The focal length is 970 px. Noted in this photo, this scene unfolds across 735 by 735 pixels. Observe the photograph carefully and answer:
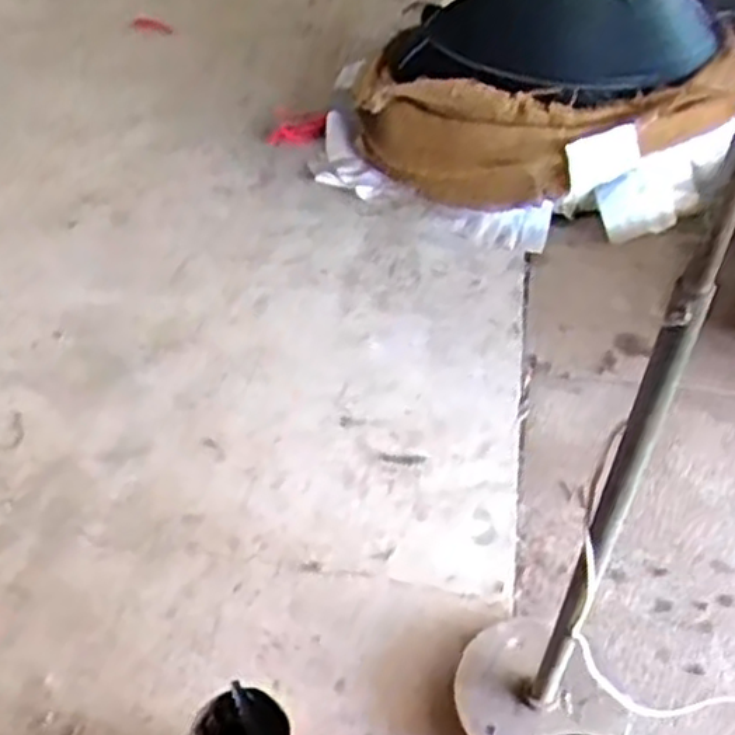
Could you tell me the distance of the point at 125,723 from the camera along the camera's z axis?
923 mm

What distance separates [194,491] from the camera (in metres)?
1.122

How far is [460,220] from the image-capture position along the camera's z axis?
1451 mm

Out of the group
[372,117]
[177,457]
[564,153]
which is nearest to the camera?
[177,457]

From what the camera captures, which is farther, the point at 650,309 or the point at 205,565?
the point at 650,309

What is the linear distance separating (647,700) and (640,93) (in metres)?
0.846

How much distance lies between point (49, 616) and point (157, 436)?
25.6cm

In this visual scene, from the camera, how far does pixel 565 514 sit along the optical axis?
111.5 cm

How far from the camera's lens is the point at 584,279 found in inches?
52.53

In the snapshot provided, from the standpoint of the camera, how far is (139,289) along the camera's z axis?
134.5 centimetres

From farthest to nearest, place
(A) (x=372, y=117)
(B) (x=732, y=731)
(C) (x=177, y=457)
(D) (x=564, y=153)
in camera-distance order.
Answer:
(A) (x=372, y=117)
(D) (x=564, y=153)
(C) (x=177, y=457)
(B) (x=732, y=731)

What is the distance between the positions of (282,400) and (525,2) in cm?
67.6

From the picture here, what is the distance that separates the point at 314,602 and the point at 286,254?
0.576 metres

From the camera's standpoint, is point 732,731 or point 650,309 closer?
point 732,731

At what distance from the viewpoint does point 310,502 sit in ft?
3.645

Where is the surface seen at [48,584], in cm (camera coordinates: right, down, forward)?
(-34.2, 23.2, 103.5)

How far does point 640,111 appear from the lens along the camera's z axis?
1.372 metres

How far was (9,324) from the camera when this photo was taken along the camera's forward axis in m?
1.367

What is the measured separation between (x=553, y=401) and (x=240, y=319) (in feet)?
1.360

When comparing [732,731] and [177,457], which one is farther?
[177,457]

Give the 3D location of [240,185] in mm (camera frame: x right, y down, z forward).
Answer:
(-196, -280, 1498)

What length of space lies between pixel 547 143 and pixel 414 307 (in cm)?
29.9

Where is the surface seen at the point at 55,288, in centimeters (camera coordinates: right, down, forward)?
(-43.5, -11.0, 135.2)
